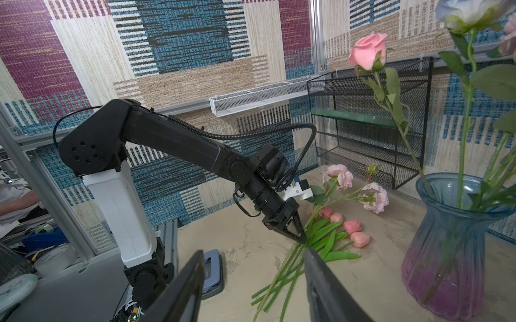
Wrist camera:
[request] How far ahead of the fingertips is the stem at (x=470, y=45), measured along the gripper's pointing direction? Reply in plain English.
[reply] For the fingertips to be even with the stem at (x=470, y=45), the arm must advance 10.3 inches.
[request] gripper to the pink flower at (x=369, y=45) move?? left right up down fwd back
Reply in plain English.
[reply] Seen from the gripper's frame, the fingertips reach the pink flower at (x=369, y=45) by moving 7.3 inches right, 4.4 inches up and 11.2 inches forward.
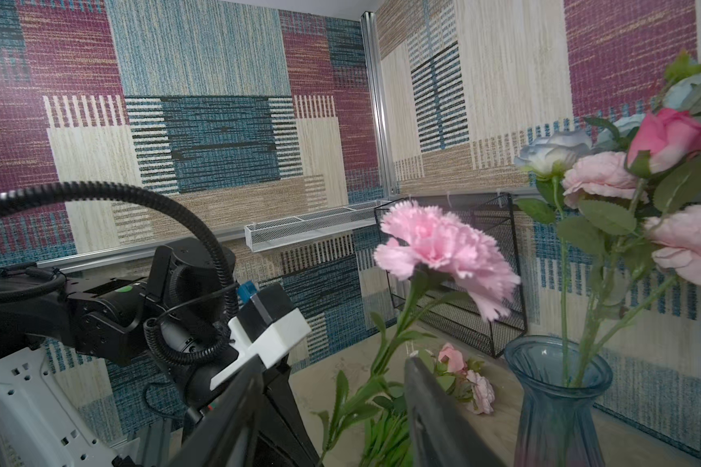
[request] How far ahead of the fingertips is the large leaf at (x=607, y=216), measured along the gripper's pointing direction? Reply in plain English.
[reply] For the fingertips to be even with the large leaf at (x=607, y=216), the arm must advance 7.8 inches.
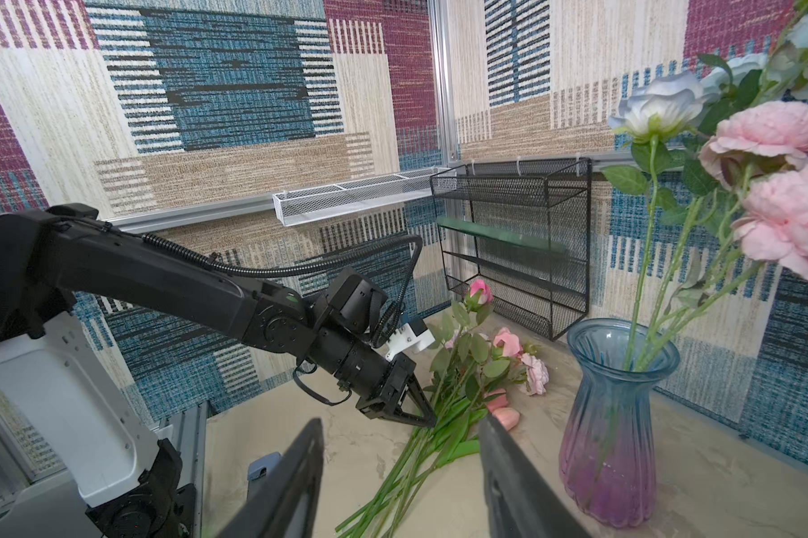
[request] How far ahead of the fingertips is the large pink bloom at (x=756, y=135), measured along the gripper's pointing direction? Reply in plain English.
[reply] For the fingertips to be even with the large pink bloom at (x=756, y=135), the arm must advance 8.1 inches.
